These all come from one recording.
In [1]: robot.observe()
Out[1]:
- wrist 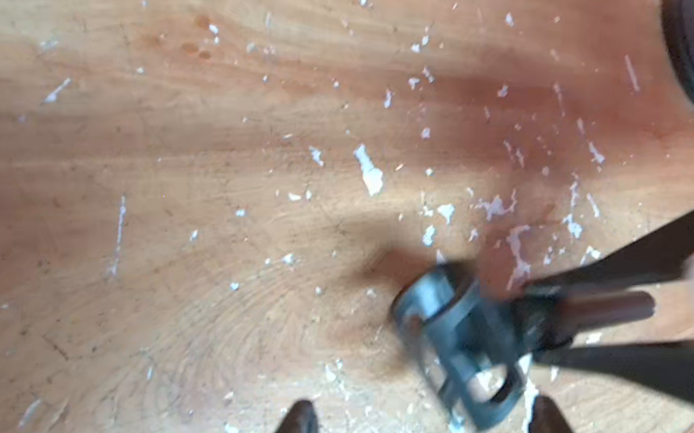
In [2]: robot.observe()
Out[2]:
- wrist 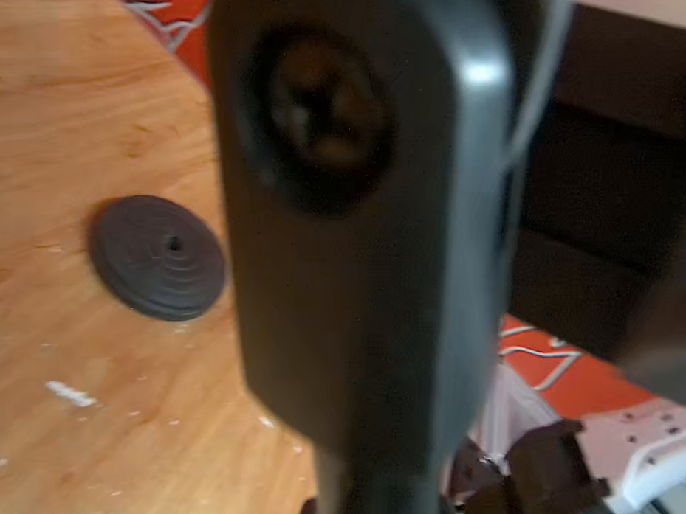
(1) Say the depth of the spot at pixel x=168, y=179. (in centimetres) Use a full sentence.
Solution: The estimated depth of the spot at pixel x=168, y=179 from the camera is 49.5 cm.
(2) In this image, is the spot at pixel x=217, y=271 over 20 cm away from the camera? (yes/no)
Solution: yes
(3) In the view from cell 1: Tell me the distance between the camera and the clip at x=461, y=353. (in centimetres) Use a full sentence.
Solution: The clip at x=461, y=353 has a depth from the camera of 19.8 cm.
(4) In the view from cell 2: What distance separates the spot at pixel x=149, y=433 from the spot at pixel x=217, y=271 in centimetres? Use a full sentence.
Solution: The estimated distance from the spot at pixel x=217, y=271 to the spot at pixel x=149, y=433 is 14.0 cm.
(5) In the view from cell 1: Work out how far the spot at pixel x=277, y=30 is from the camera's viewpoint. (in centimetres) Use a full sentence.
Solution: The camera is separated from the spot at pixel x=277, y=30 by 20.1 cm.
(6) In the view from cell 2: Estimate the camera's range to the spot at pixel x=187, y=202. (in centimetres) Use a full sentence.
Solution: From the lens, the spot at pixel x=187, y=202 is about 49.4 cm away.
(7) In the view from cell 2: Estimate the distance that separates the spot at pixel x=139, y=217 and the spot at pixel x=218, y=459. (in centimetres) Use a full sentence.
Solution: The 3D distance between the spot at pixel x=139, y=217 and the spot at pixel x=218, y=459 comes to 18.8 cm.
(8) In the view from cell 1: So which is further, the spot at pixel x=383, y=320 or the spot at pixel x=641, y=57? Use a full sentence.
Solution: Out of the spot at pixel x=383, y=320 and the spot at pixel x=641, y=57, the one further from the camera is the spot at pixel x=641, y=57.
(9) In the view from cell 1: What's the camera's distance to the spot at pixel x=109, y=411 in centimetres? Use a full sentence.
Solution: The range from the camera to the spot at pixel x=109, y=411 is 16.4 cm.
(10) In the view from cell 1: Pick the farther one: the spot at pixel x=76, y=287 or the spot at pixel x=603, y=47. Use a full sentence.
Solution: Of the spot at pixel x=76, y=287 and the spot at pixel x=603, y=47, the camera is farther from the spot at pixel x=603, y=47.
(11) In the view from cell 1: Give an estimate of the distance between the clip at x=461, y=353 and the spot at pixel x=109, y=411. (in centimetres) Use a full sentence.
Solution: The straight-line distance between the clip at x=461, y=353 and the spot at pixel x=109, y=411 is 11.2 cm.
